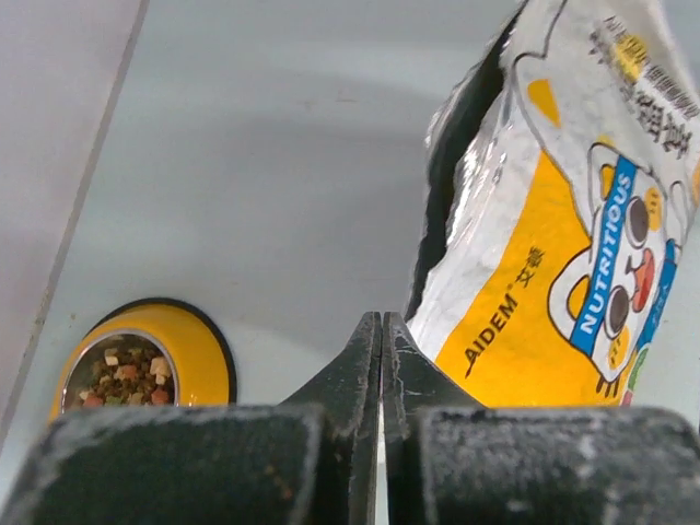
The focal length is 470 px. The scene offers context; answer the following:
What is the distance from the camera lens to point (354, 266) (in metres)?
0.494

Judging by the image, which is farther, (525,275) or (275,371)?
(275,371)

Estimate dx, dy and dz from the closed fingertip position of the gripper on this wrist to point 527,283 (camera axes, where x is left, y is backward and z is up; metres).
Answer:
(-0.063, -0.039, 0.009)

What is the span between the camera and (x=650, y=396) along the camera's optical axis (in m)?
0.389

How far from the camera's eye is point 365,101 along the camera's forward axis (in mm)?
531

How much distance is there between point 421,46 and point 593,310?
416 mm

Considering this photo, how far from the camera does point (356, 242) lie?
499mm

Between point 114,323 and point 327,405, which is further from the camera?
point 114,323

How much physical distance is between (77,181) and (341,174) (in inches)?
14.03

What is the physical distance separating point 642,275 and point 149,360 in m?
0.477

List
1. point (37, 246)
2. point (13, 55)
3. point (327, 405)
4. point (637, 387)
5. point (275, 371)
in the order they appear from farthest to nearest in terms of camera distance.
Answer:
point (37, 246)
point (13, 55)
point (275, 371)
point (637, 387)
point (327, 405)

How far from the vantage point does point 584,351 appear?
0.205 meters

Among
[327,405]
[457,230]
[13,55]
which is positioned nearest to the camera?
[327,405]

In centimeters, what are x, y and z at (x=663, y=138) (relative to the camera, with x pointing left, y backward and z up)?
(-17.6, -24.9, 7.0)

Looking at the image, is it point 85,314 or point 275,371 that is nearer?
point 275,371

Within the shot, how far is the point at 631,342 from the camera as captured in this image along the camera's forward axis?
0.743ft

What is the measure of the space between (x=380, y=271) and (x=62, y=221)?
1.370 ft

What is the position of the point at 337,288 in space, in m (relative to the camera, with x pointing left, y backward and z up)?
(0.012, -0.495, -0.027)

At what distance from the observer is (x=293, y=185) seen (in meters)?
0.535

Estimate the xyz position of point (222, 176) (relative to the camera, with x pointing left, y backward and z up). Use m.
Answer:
(0.148, -0.566, 0.101)

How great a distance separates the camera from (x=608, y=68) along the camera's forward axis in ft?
0.725

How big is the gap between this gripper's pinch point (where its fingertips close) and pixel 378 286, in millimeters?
334

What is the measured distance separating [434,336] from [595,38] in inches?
6.56

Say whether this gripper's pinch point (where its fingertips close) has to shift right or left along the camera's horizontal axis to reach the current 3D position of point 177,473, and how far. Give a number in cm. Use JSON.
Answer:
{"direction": "left", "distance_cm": 2.2}

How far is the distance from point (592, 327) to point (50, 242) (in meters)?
0.629

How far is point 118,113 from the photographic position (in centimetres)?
63.6

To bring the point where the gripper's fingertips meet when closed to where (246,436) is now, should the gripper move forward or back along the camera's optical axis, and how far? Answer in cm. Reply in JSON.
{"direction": "back", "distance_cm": 11.5}
